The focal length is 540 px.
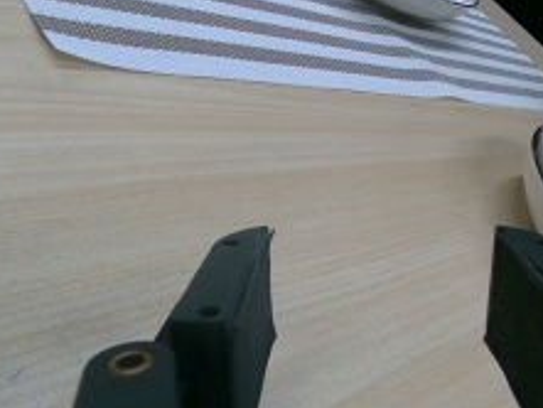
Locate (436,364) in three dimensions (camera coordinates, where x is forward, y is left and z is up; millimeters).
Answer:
(162, -53, -51)

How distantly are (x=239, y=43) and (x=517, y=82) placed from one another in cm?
26.9

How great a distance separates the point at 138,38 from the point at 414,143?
0.13 m

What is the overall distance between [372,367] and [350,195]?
0.07 m

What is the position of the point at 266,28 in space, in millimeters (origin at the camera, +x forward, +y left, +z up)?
(271, 1, 86)

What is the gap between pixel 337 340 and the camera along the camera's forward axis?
15.3 centimetres

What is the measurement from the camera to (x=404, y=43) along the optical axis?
0.35m

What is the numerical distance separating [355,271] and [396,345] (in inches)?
1.12

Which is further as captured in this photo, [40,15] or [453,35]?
[453,35]

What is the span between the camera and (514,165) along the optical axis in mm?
299

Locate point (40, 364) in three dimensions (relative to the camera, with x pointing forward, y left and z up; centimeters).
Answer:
(11.5, 4.7, -3.3)

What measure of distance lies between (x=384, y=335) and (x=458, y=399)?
30mm

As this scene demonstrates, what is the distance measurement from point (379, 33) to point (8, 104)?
24.2 centimetres

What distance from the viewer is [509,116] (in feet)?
1.15

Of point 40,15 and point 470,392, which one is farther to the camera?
point 40,15

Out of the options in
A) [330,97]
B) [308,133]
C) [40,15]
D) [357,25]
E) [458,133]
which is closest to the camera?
[40,15]

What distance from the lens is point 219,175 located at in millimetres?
181

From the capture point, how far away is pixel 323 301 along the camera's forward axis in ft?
0.53

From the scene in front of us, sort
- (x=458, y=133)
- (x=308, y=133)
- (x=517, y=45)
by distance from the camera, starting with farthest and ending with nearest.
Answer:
(x=517, y=45), (x=458, y=133), (x=308, y=133)

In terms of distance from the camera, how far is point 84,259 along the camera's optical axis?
0.14 metres

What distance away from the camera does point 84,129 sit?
6.64 inches

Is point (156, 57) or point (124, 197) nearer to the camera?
point (124, 197)

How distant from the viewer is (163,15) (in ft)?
0.77
